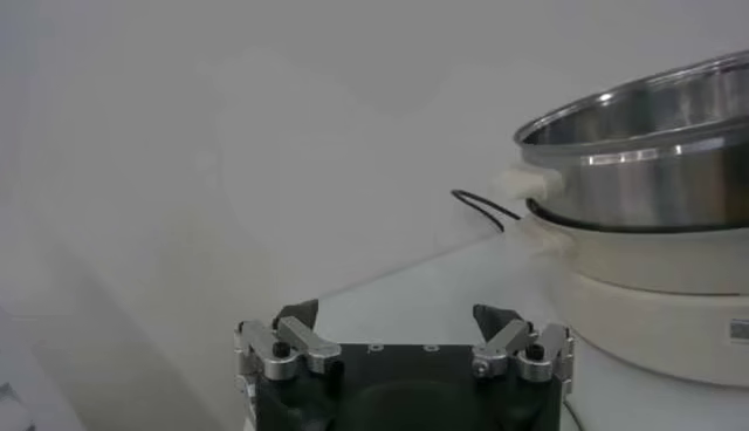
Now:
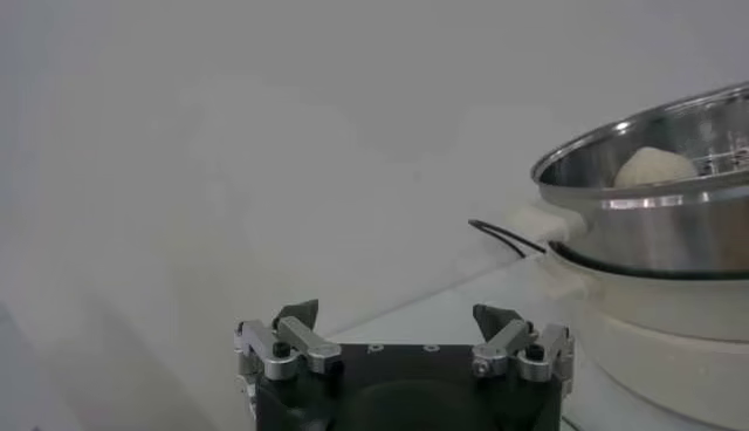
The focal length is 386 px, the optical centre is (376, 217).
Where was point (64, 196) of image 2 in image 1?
[36, 151]
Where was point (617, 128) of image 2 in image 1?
[600, 99]
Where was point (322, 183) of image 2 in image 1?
[306, 149]
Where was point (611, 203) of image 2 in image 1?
[590, 159]
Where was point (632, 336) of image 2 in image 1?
[604, 295]
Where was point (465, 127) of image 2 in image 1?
[451, 98]
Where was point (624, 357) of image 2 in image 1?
[595, 316]
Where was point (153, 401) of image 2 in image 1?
[129, 365]
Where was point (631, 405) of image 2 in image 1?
[599, 364]
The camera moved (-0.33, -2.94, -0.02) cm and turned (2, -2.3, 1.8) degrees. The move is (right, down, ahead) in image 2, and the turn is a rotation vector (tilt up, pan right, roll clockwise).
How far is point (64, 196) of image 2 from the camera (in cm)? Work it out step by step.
Match in image 1: (36, 151)
Lens distortion: small
With the camera's turn undone = (36, 151) rotated by (-2, 2.3, -1.8) degrees = (62, 177)
Disparity in y = 177 − 196 = -19 px
Pixels from centre = 177 − 217 = -40 px
Depth = (focal length × move down − pixels from centre × move ahead) ÷ disparity = (386 × (-2.94) − (-40) × (-0.02)) ÷ (-19) = (-1134.84 − 0.8) ÷ (-19) = -1135.64 ÷ (-19) = 59.8 cm
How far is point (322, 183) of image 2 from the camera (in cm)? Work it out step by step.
Match in image 1: (306, 149)
Lens distortion: small
With the camera's turn undone = (306, 149) rotated by (-2, 2.3, -1.8) degrees = (320, 165)
Disparity in y = 165 − 183 = -18 px
Pixels from centre = 165 − 217 = -52 px
Depth = (focal length × move down − pixels from centre × move ahead) ÷ disparity = (386 × (-2.94) − (-52) × (-0.02)) ÷ (-18) = (-1134.84 − 1.04) ÷ (-18) = -1135.88 ÷ (-18) = 63.1 cm
